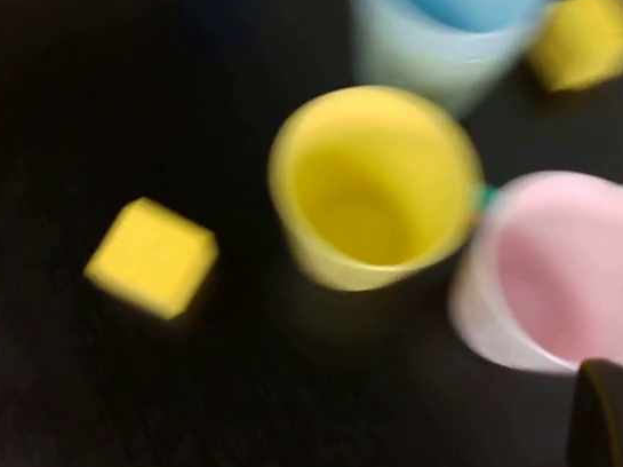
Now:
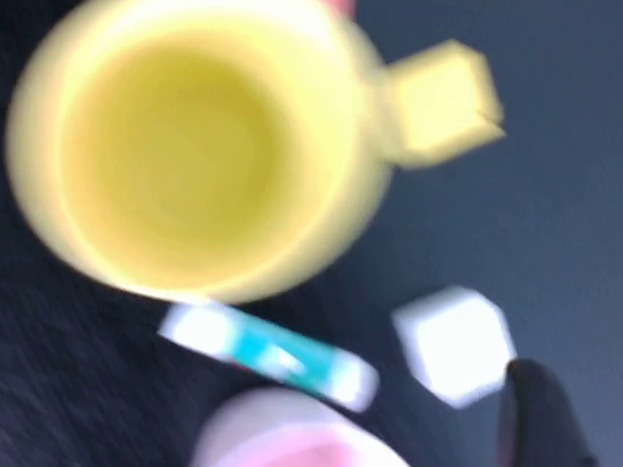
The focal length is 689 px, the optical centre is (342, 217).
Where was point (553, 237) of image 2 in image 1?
out of view
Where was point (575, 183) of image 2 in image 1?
out of view
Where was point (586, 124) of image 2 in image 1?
out of view
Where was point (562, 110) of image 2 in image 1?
out of view
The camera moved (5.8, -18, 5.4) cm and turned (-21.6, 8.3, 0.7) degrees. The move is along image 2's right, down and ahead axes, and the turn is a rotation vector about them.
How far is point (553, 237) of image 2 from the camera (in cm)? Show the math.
Match in image 1: out of view, so can't triangulate
Estimated depth ≈ 30.9 cm
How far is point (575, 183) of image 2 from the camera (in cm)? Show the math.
Match in image 1: out of view, so can't triangulate
Estimated depth ≈ 30.9 cm
